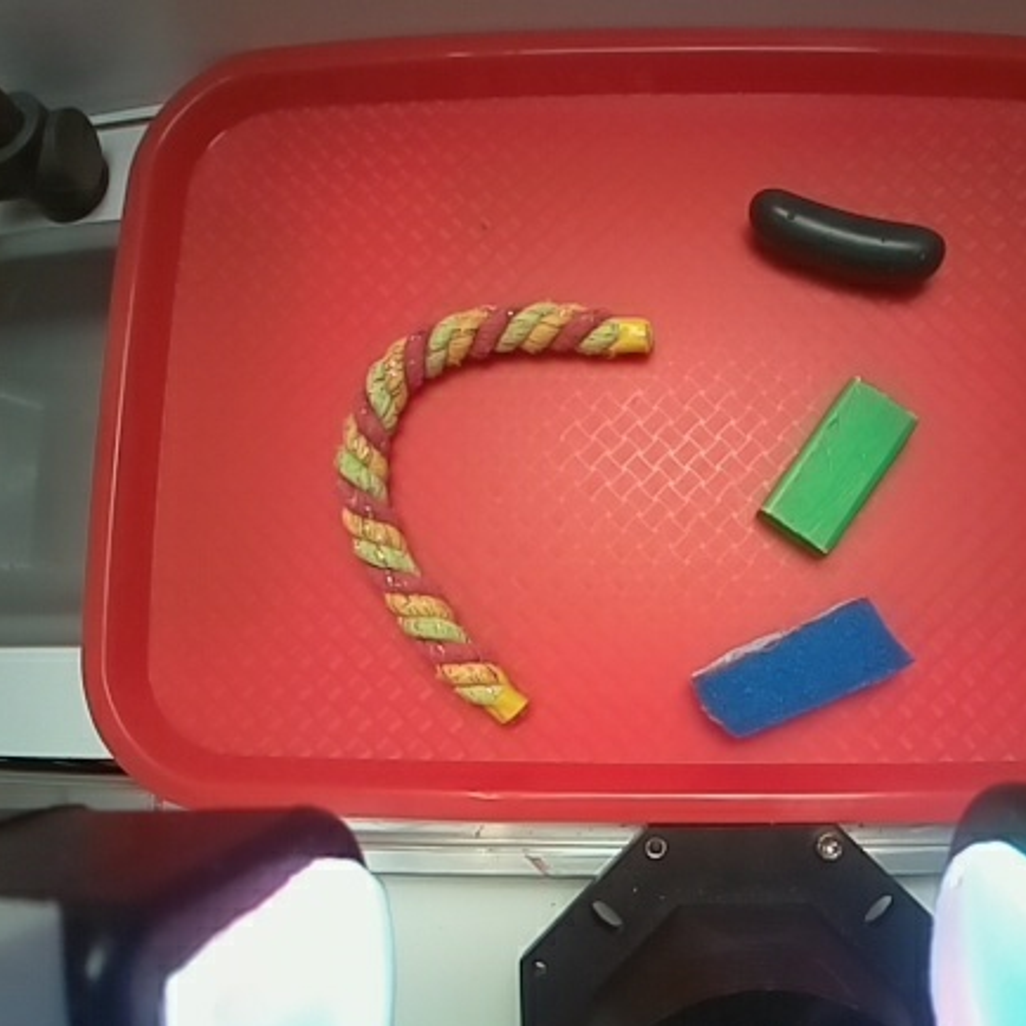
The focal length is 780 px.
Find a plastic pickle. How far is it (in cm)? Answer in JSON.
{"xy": [849, 242], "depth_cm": 28.7}
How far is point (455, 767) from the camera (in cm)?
28.3
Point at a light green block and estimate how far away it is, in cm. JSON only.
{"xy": [838, 466], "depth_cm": 28.0}
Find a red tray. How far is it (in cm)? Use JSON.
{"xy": [622, 53], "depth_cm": 30.0}
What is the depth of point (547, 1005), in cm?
25.1
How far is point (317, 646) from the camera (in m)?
0.291
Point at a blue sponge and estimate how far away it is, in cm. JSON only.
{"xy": [804, 667], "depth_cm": 27.3}
